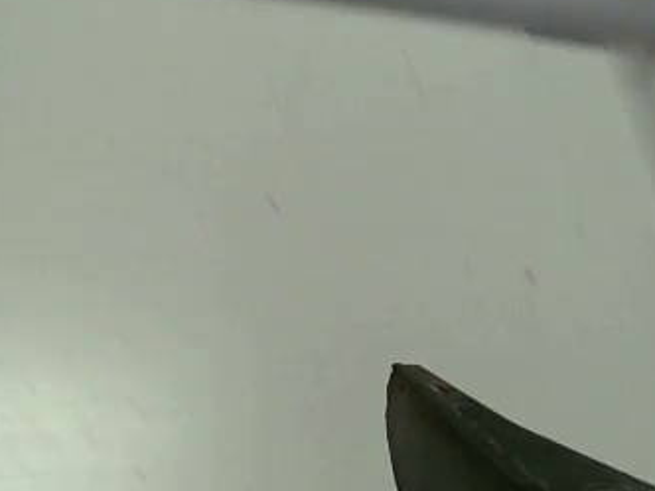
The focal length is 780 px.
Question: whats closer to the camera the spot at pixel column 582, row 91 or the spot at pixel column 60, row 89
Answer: the spot at pixel column 60, row 89

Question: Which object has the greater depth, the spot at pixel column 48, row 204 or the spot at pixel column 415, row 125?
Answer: the spot at pixel column 415, row 125

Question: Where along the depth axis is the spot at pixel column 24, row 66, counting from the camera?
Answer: 45.1 cm

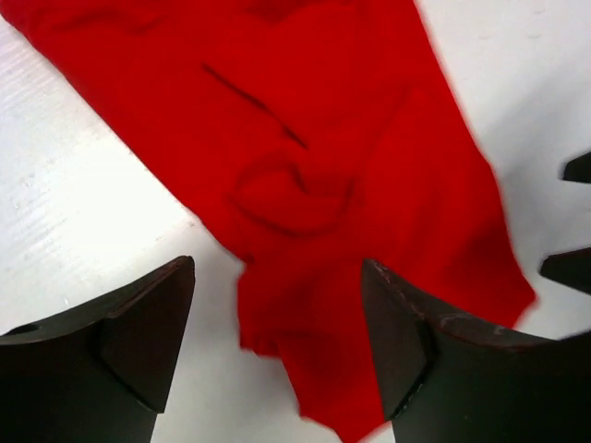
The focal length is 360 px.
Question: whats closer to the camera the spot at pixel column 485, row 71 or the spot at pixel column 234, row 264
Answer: the spot at pixel column 234, row 264

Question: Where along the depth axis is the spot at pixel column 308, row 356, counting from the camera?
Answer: 25.5 cm

